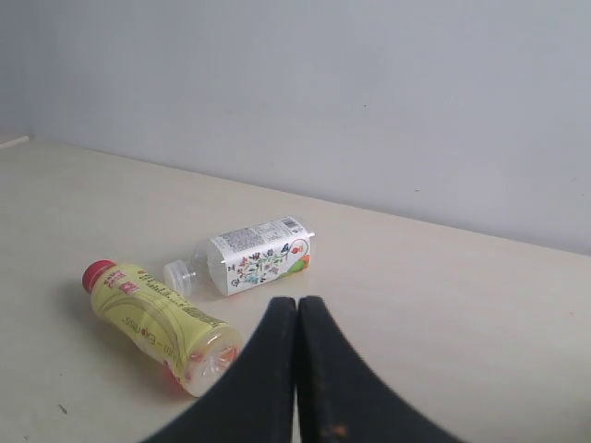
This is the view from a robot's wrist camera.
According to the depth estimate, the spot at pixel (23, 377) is 16.8 inches from the camera.
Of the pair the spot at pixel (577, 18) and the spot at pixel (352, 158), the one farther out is the spot at pixel (352, 158).
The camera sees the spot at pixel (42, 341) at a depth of 18.3 inches.
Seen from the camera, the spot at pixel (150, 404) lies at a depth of 15.8 inches.
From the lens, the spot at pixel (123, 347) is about 18.2 inches away.
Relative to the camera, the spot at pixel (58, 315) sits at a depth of 19.8 inches.
